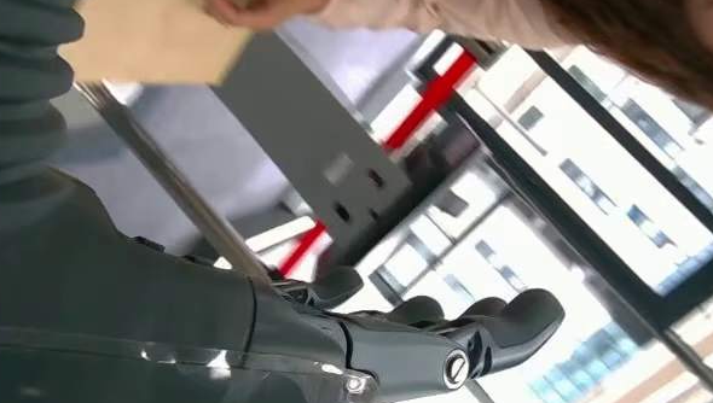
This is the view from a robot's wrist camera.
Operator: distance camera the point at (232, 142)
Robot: 2.78 m
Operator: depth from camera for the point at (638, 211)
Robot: 3.35 m
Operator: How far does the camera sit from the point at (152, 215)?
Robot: 2.80 m
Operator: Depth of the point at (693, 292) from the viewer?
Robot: 3.18 m
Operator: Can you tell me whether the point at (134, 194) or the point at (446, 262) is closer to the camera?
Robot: the point at (134, 194)
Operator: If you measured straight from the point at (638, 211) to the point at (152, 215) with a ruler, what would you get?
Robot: 3.00 m
